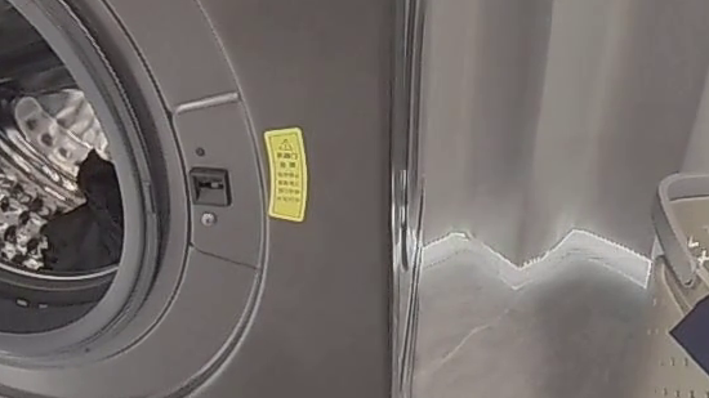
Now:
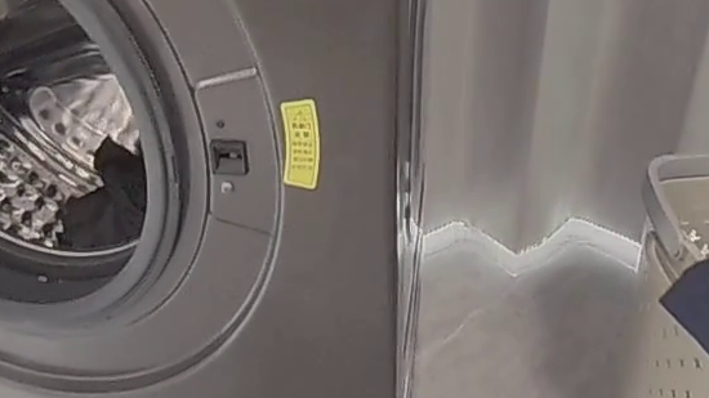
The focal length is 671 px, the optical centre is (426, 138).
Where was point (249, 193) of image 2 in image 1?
[231, 225]
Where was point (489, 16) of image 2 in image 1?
[491, 24]
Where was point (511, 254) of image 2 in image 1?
[512, 266]
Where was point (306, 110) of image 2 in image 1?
[291, 138]
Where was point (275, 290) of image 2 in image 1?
[261, 325]
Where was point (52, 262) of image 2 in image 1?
[32, 286]
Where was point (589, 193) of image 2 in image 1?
[594, 205]
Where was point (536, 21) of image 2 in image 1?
[541, 30]
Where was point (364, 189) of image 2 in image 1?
[355, 222]
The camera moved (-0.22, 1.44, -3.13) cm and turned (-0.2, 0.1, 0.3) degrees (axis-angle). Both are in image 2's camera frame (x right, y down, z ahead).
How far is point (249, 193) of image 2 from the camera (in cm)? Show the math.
Match in image 1: (231, 225)
Lens distortion: small
With the camera's turn undone = (231, 225) rotated by (0.2, -0.1, -0.3) degrees = (230, 224)
Parallax in y = 224 - 193 = 31 px
Pixels from centre = 224 - 138 = 86 px
Depth = (focal length * move down - pixels from centre * move ahead) / parallax = (671 * 1.44 - 86 * (-3.13)) / 31 = (966.24 - (-269.18)) / 31 = 1235.42 / 31 = 39.9 cm
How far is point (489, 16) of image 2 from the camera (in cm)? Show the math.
Match in image 1: (491, 24)
Lens distortion: small
With the camera's turn undone = (491, 24) rotated by (0.2, -0.1, -0.3) degrees = (489, 21)
Parallax in y = 21 - 16 = 5 px, too small to triangulate
Depth by eye: about 94.9 cm
